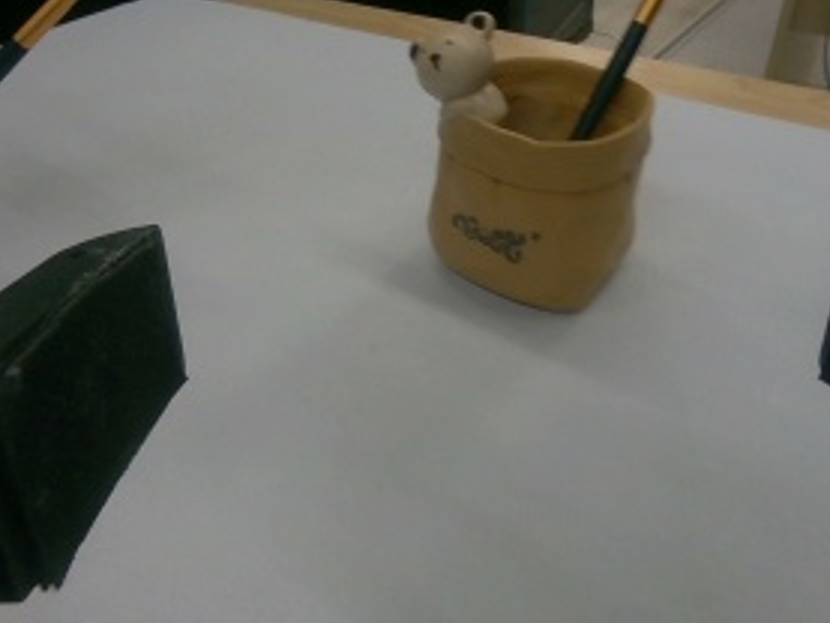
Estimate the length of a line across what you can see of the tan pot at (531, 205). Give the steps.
Real span ~ 9.8 cm
Edges: (515, 297), (557, 61)
Apparent span = sqrt((557 - 515)**2 + (297 - 61)**2) = 240 px
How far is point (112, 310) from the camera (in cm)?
7.4
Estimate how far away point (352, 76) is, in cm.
45.3
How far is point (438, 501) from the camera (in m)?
0.199
